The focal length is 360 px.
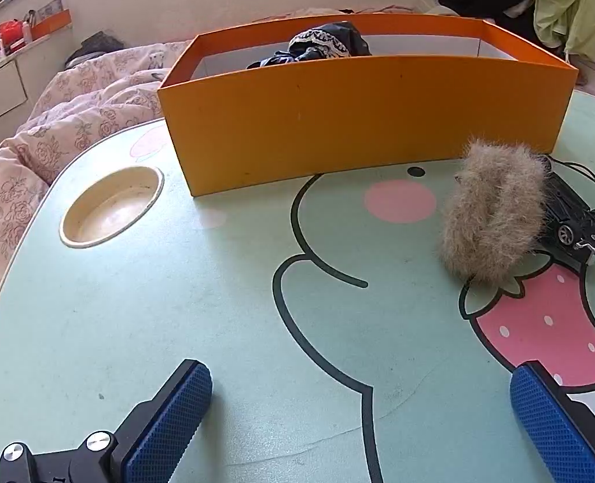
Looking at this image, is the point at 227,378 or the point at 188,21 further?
the point at 188,21

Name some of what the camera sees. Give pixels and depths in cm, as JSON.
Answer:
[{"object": "table", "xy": [304, 338], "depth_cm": 12.7}]

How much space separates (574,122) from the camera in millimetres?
236

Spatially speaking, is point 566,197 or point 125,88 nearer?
point 566,197

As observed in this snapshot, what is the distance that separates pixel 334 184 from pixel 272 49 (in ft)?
0.46

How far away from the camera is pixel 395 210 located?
0.17 meters

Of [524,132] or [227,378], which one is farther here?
[524,132]

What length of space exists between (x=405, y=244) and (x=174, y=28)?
143.2 centimetres

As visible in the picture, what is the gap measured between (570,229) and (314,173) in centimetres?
13.5

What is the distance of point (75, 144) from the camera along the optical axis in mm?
448

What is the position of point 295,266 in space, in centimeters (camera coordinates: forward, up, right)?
(15.3, -1.1, -0.1)

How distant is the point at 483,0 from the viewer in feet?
3.08

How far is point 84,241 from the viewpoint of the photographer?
0.638 feet

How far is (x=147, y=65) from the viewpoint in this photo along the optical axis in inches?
29.50

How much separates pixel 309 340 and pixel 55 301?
0.461ft

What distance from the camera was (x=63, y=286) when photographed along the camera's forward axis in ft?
0.55

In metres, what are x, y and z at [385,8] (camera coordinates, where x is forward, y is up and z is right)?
(1.159, 0.922, 0.299)

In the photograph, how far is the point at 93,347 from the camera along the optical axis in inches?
5.33
